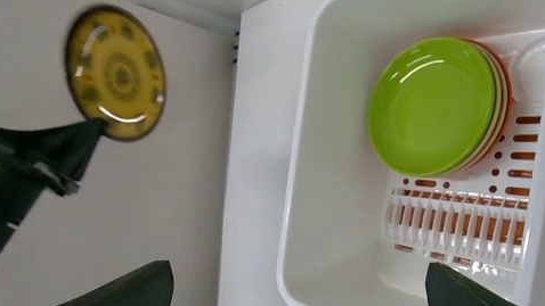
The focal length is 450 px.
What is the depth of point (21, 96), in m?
0.73
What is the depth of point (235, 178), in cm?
89.4
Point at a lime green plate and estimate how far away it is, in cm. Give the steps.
Location: (432, 100)
Endpoints: (432, 39), (432, 175)
Apparent size = 175 - 39 = 136 px
Physical size ≈ 14.7 cm
Distance from the camera = focal length × physical size / apparent size = 450 × 14.7 / 136 = 48.6 cm
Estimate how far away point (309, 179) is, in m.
0.50
